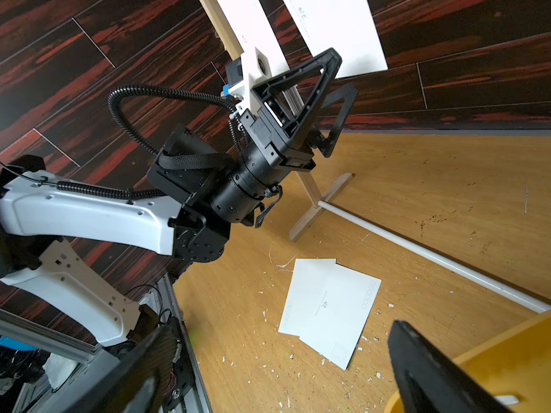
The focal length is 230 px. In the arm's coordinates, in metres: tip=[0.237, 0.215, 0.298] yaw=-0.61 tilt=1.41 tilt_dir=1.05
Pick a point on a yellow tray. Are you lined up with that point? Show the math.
Yellow tray: pixel (540, 363)
Going straight down, the gripper lands: below the image
Error right in the image ≈ 0.152 m
Error up in the image ≈ 0.054 m
Image right, in the arm's axes = (cos(yaw), sin(yaw)) = (cos(-0.61), sin(-0.61)) = (0.820, -0.573)
Image up, in the arm's axes = (-sin(yaw), cos(yaw)) = (0.573, 0.820)
Move = error right · image right + error up · image up = 0.152 · (0.820, -0.573) + 0.054 · (0.573, 0.820) = (0.156, -0.043) m
Goal = tip + move = (0.237, 0.215) + (0.156, -0.043) = (0.393, 0.172) m
Distance to move = √(0.156² + (-0.043)²) = 0.162 m
Lined up (within 0.02 m)? 0.162 ≥ 0.02, so no
